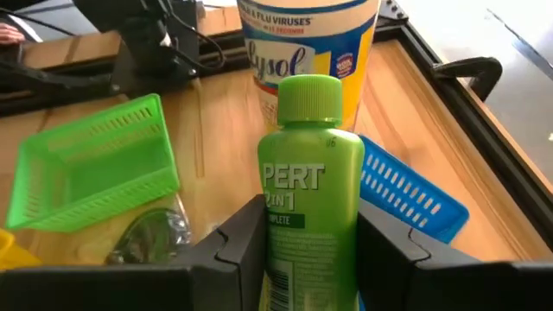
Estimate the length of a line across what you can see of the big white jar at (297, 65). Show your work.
Physical size ≈ 8.5 cm
Edges: (250, 65), (365, 65)
Size in the image = 365 − 250 = 115 px
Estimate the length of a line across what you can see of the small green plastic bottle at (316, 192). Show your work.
Physical size ≈ 3.0 cm
Edges: (263, 192), (359, 192)
Size in the image = 359 − 263 = 96 px
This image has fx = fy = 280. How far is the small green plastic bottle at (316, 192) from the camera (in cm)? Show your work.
Distance = focal length × physical size / size in the image = 280 × 3.0 / 96 = 8.8 cm
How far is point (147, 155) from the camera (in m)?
0.333
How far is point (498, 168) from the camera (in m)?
0.281
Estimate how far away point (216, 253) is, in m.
0.061
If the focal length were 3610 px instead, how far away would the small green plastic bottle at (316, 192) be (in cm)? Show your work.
Distance = focal length × physical size / size in the image = 3610 × 3.0 / 96 = 112.8 cm
